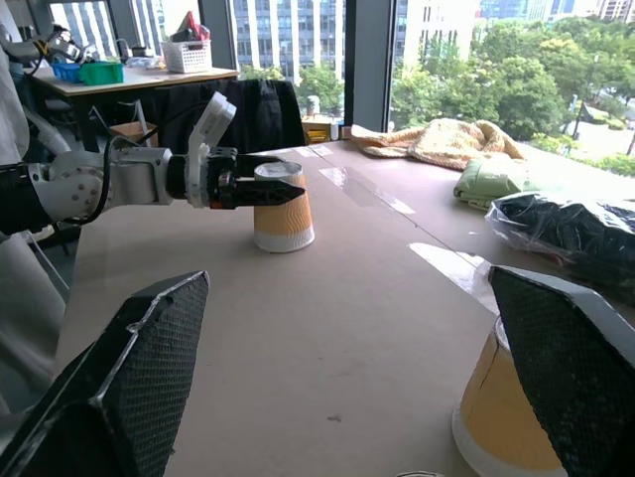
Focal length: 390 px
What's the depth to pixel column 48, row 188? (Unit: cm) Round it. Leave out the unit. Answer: 37
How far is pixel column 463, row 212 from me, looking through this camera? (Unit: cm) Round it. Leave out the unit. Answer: 52
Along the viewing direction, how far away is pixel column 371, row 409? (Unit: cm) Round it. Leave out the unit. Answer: 26
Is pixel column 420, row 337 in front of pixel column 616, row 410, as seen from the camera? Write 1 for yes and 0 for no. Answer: 0
